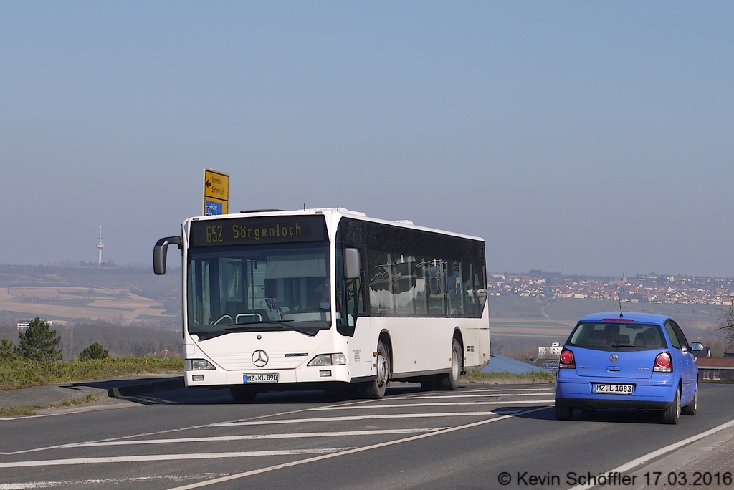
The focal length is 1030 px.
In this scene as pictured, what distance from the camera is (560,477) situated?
952 centimetres

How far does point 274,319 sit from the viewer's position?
1758 cm

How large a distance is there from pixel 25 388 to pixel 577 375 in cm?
1123

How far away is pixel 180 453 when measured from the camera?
11.2 m

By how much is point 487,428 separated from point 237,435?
11.1 feet

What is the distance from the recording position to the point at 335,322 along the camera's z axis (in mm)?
17516

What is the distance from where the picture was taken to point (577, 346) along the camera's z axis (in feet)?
47.8

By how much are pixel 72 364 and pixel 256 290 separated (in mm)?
10295

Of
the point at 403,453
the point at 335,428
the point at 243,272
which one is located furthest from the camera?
the point at 243,272

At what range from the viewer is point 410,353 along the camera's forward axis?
21.2 metres

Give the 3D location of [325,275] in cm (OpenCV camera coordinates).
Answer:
(-71, 52, 1762)

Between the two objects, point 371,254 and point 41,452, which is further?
point 371,254

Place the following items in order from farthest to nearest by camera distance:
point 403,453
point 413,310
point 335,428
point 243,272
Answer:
point 413,310, point 243,272, point 335,428, point 403,453

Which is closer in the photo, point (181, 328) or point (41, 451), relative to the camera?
point (41, 451)

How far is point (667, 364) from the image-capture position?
14141 mm

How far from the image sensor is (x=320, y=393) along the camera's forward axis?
74.1 feet

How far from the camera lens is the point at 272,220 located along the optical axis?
18141 millimetres

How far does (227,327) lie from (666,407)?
7.40 m

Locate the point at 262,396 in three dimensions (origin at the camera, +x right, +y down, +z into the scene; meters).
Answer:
(-2.23, 3.24, 22.00)

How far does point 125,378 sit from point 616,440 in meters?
14.7

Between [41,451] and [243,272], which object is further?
[243,272]

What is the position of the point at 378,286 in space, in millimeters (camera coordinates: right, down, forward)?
(228, 809, 19859)

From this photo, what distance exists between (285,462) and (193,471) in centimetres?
106
